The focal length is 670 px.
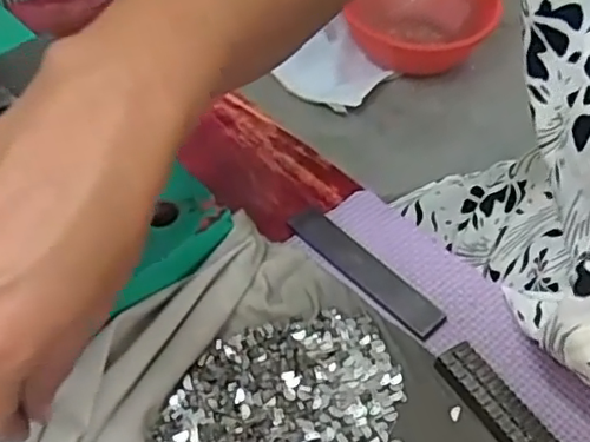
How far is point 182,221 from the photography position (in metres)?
0.315

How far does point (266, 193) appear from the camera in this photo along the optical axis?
0.395 meters

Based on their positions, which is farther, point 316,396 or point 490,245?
point 490,245

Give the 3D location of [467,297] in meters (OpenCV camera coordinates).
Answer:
(0.089, 0.040, 0.339)

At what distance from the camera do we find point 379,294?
338mm

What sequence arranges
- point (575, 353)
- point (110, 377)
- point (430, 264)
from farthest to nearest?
point (430, 264), point (110, 377), point (575, 353)

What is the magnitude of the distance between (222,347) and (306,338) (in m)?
0.039

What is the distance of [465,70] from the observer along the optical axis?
1.531 m

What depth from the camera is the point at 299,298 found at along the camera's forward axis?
32.8cm

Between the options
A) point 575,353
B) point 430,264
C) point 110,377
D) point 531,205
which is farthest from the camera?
point 531,205

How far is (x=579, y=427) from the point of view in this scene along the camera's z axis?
29.4cm

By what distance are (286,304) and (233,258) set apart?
0.034 metres

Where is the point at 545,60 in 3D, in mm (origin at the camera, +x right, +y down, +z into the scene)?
(111, -71, 296)

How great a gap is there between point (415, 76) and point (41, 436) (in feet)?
4.533

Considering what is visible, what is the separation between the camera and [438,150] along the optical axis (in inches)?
56.59

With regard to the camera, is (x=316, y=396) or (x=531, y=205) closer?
(x=316, y=396)

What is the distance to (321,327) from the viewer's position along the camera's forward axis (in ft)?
1.057

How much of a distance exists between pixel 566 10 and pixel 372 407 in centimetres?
19.0

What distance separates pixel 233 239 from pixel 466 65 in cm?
132.7

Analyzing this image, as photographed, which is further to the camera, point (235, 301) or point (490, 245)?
point (490, 245)

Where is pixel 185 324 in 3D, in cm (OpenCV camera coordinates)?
(-5.0, 4.8, 31.0)

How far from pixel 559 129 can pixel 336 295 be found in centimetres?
13.1

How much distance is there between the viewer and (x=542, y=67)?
299mm
